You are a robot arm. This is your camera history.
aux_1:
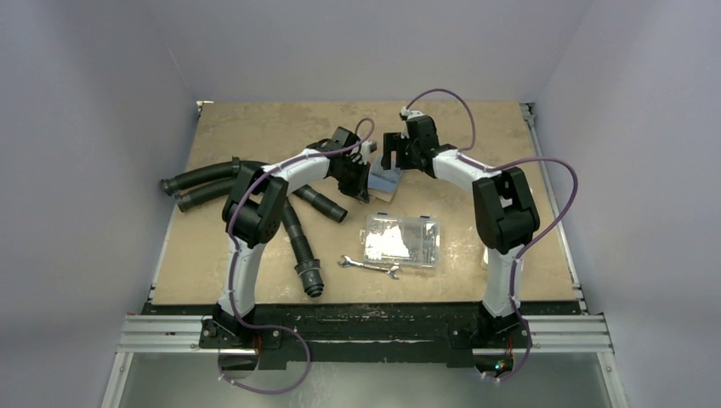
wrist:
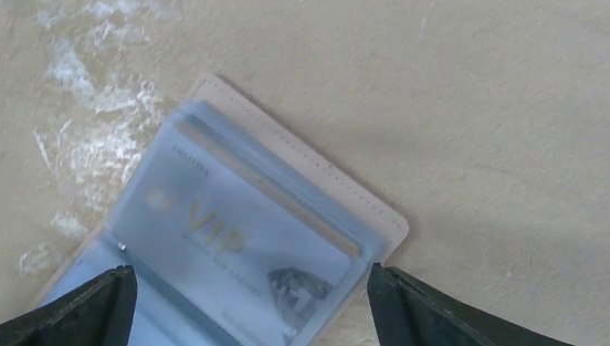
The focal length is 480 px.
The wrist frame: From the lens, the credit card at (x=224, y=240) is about 198 mm away.
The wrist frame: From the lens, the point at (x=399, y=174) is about 191 mm away.
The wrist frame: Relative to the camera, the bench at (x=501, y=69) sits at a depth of 187 mm.
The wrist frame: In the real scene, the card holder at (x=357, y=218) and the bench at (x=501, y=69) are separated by 78 mm, point to point.
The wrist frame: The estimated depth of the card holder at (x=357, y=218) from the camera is 192 mm.
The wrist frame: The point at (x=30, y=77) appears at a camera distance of 213 mm.
